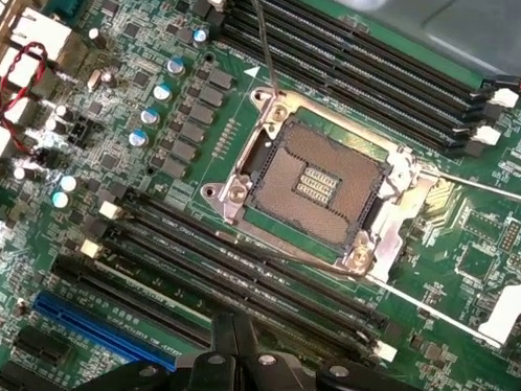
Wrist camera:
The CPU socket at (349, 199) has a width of 8.5 centimeters.
